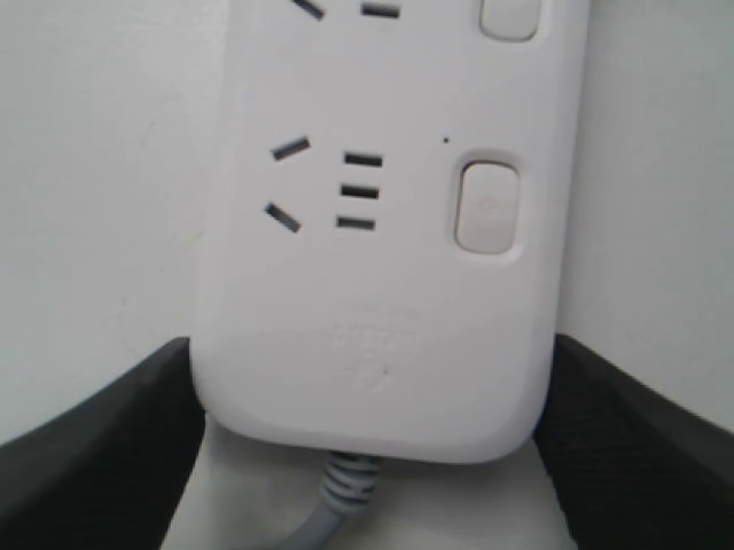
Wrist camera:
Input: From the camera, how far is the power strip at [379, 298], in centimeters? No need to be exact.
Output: 10
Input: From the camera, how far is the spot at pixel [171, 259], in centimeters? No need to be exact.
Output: 14
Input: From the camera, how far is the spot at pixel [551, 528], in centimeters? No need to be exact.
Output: 8
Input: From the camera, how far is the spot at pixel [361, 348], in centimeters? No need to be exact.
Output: 10
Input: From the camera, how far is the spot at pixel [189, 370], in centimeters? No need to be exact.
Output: 11
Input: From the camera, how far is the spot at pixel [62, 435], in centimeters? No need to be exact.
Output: 8
